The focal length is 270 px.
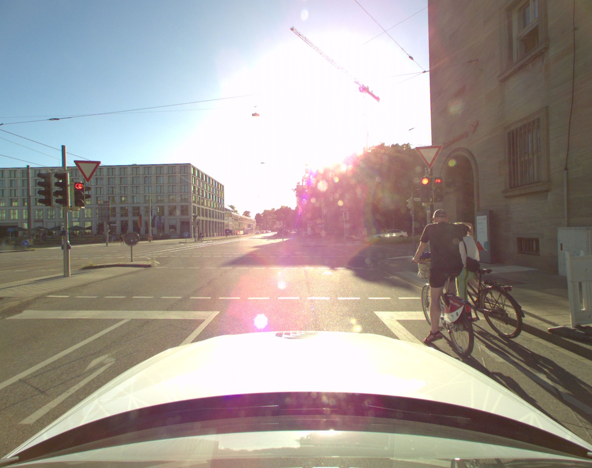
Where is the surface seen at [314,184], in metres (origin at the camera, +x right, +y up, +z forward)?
(3.30, 9.30, 50.42)

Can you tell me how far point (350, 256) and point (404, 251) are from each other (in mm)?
4902

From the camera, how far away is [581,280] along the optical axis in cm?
374

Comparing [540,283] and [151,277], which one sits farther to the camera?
[151,277]

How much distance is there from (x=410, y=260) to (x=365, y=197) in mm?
38468

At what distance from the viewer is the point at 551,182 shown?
25.6ft

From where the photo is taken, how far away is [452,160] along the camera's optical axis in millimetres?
12910

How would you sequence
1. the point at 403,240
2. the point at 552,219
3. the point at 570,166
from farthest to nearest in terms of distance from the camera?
1. the point at 403,240
2. the point at 552,219
3. the point at 570,166

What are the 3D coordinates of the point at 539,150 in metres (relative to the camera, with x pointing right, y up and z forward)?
(7.45, 2.54, 8.26)

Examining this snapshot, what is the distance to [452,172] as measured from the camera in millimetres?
13403

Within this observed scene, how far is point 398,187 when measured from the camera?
4221 cm

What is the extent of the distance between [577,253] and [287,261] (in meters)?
11.2

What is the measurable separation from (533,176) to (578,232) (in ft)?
7.98

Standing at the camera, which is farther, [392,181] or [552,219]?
[392,181]

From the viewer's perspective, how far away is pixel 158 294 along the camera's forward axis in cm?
670

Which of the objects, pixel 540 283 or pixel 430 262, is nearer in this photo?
pixel 430 262

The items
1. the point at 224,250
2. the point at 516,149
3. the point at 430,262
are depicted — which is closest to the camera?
the point at 430,262

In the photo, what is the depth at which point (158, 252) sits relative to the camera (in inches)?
830

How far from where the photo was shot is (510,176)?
9.26 m

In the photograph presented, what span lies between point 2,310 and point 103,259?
41.4 ft

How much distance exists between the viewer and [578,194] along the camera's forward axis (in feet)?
23.4

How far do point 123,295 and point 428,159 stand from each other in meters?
9.57

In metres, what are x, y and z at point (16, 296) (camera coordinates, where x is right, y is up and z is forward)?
(-6.82, -1.49, 6.47)
